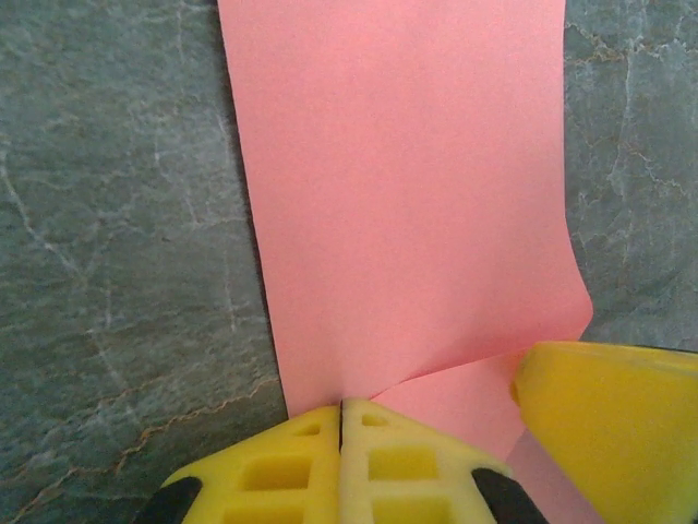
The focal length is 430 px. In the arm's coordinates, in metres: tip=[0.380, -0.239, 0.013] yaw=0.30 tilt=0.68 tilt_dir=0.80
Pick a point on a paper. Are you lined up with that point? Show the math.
Paper: at (400, 122)
Spot straight below the gripper: (346, 420)
Gap right in the picture ≈ 0.014 m
Gap up in the picture ≈ 0.064 m
Picture right, in the arm's axes = (cos(yaw), sin(yaw)) = (cos(0.30), sin(0.30)) = (0.955, 0.296)
Picture up, in the arm's axes = (-sin(yaw), cos(yaw)) = (-0.296, 0.955)
Move = gap right × picture right + gap up × picture up = 0.014 × (0.955, 0.296) + 0.064 × (-0.296, 0.955) = (-0.006, 0.065) m
New position = tip + move = (0.380, -0.239) + (-0.006, 0.065) = (0.374, -0.174) m
Length of the move = √((-0.006)² + 0.065²) = 0.065 m
Lined up (within 0.02 m)? 0.065 ≥ 0.02, so no
